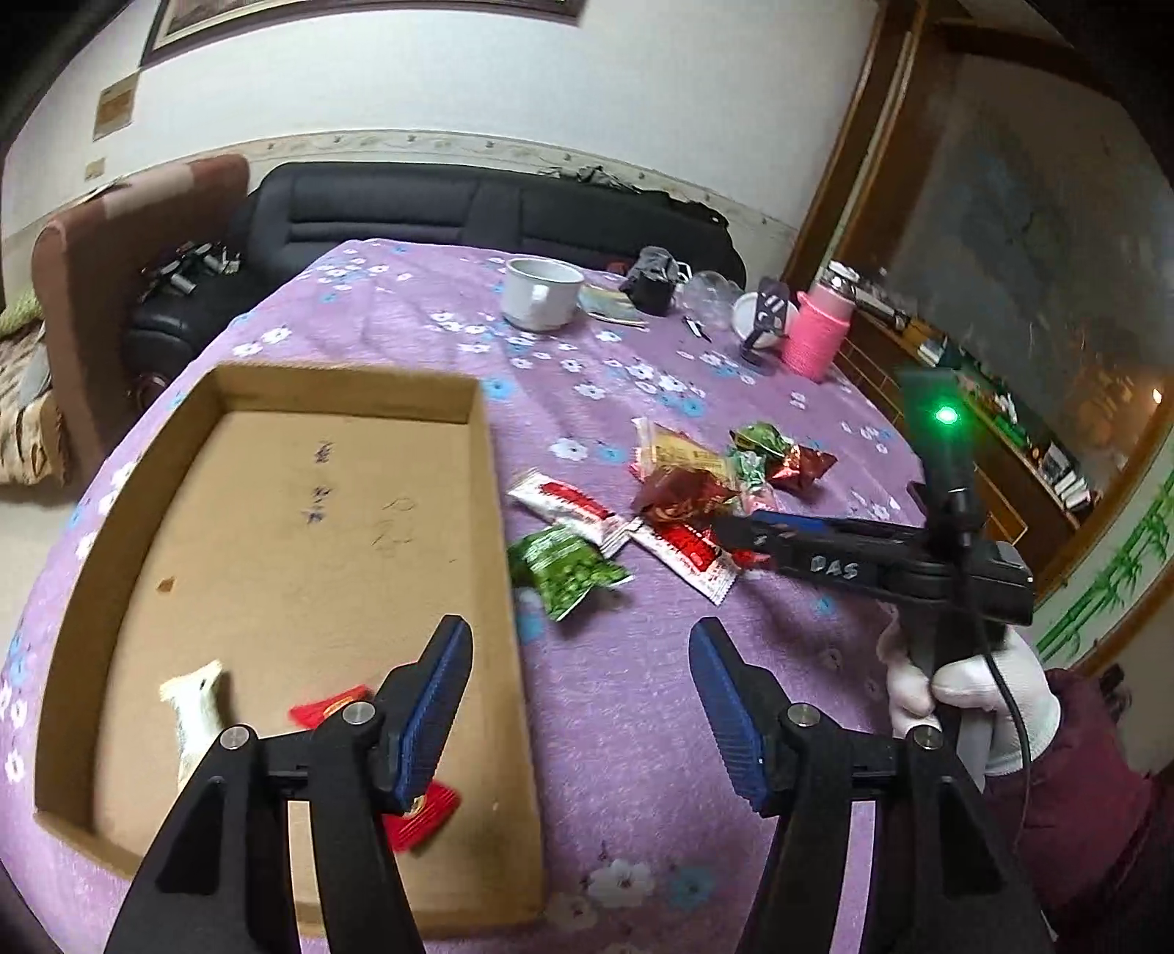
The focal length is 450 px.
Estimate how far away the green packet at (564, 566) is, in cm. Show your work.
Actual size ≈ 3.8 cm
Edges: (543, 531), (583, 598)
Apparent size = sqrt((583 - 543)^2 + (598 - 531)^2) = 78 px
Depth = focal length * actual size / apparent size = 450 * 3.8 / 78 = 21.9 cm
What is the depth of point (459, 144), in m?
1.205
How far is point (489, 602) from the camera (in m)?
0.194
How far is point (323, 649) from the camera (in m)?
0.167
